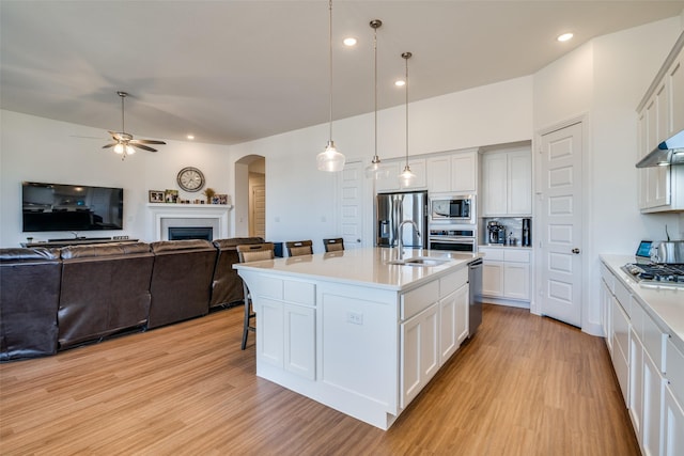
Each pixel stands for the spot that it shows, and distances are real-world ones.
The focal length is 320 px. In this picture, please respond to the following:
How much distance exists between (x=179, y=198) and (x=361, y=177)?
444 centimetres

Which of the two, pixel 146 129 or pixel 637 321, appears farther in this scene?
pixel 146 129

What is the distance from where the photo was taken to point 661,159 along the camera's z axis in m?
2.20

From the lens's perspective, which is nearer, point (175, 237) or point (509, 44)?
point (509, 44)

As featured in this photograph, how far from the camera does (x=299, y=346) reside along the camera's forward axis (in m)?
2.21

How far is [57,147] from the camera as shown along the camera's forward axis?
230 inches

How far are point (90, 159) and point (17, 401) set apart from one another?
5.53 meters

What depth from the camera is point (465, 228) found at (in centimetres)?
461

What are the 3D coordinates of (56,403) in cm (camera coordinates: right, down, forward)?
(-194, 119, 215)

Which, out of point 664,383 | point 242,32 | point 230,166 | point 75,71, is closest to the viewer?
point 664,383

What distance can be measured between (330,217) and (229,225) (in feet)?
10.3

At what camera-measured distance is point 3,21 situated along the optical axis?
293 centimetres

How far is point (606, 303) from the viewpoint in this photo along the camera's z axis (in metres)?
2.81

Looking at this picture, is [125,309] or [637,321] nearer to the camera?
[637,321]

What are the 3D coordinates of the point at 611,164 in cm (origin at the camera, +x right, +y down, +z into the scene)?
(278, -65, 325)

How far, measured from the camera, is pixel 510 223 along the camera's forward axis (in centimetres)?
478

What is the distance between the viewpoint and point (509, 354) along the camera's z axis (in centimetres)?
289

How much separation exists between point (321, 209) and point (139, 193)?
13.3ft

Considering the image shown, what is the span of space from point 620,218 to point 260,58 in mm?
4259

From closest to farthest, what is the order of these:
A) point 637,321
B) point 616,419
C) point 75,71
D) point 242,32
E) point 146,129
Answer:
point 637,321 < point 616,419 < point 242,32 < point 75,71 < point 146,129

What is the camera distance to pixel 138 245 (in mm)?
3338

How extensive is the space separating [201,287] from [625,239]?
4.70 metres

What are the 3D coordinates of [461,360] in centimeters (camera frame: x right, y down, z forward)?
(104, 116, 277)
